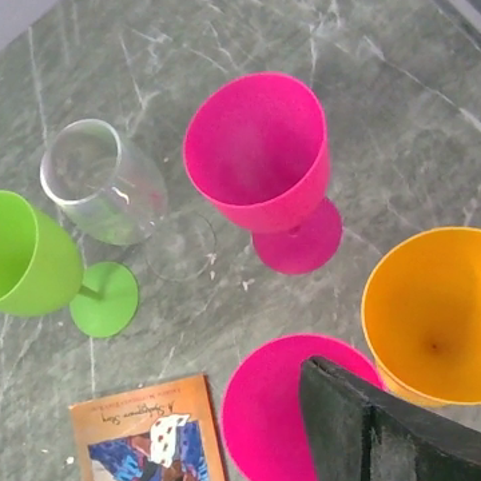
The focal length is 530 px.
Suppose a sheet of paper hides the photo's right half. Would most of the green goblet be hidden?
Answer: no
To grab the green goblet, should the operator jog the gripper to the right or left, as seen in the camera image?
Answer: left
